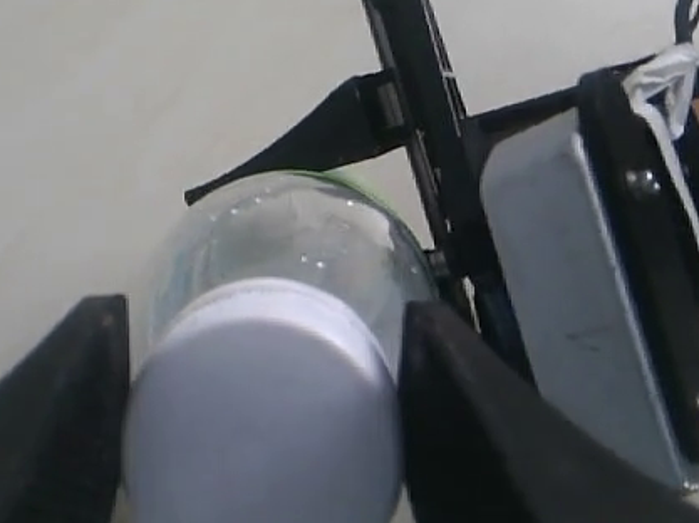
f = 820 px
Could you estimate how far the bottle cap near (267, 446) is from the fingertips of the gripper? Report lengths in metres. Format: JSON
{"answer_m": 0.035}
